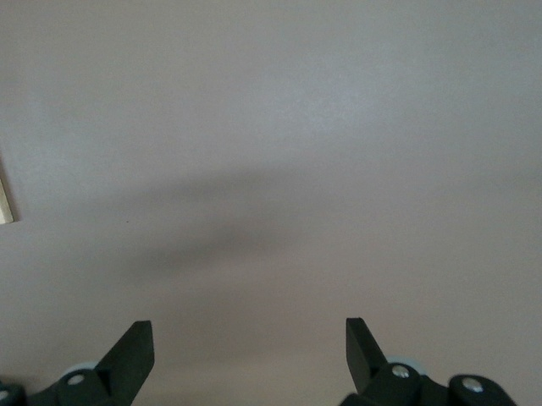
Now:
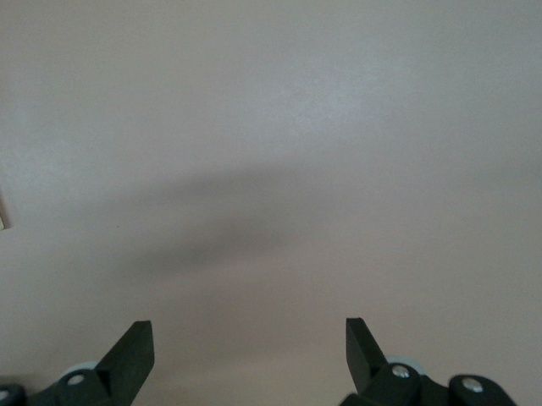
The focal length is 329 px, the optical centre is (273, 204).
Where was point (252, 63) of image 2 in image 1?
[267, 61]
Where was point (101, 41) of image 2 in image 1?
[116, 36]
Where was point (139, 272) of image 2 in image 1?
[147, 268]
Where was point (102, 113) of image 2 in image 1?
[114, 108]
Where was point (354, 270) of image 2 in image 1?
[362, 270]
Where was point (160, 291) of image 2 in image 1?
[168, 287]
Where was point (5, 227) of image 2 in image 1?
[14, 219]
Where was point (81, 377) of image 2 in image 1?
on the gripper
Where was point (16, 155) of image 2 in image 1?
[27, 148]
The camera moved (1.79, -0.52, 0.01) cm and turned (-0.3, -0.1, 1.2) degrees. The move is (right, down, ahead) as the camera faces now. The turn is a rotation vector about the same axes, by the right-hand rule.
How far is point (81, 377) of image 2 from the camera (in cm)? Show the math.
Same point in image 1: it moves with the camera, so can't triangulate
Depth by eye ≈ 10.5 cm
